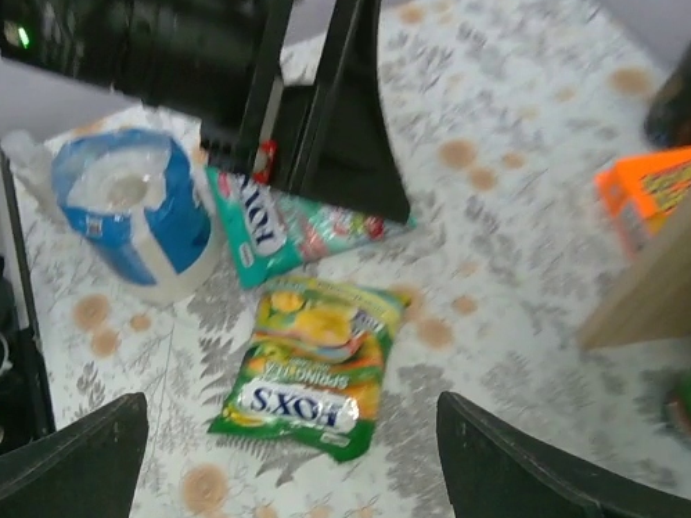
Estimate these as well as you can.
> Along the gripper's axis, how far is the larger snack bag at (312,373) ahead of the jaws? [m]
0.185 m forward.
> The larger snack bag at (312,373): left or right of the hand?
For the larger snack bag at (312,373), it's right.
